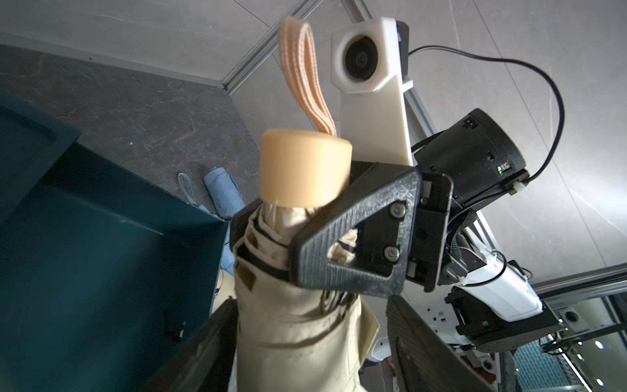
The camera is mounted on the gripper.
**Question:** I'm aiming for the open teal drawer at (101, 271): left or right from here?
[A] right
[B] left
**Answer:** B

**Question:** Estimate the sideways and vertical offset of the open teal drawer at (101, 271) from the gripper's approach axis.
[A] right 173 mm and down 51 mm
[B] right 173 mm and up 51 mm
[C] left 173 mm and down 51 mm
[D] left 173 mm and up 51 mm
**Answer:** C

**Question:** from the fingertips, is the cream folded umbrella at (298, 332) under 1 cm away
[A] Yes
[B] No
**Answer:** B

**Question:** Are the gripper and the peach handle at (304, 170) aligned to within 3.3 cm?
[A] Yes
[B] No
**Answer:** B

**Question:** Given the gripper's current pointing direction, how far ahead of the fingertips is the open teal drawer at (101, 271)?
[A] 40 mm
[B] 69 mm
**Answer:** B

